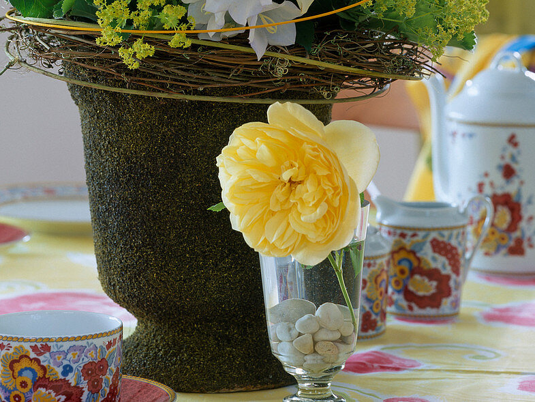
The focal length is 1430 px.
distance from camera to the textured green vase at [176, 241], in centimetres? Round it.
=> about 94 centimetres
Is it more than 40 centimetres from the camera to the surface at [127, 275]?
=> yes
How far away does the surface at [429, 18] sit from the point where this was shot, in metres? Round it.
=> about 0.93 metres
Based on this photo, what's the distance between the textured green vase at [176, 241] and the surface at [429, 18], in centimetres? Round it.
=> about 22 centimetres
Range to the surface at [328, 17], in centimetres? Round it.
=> about 92 centimetres
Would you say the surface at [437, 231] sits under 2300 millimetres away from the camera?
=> yes
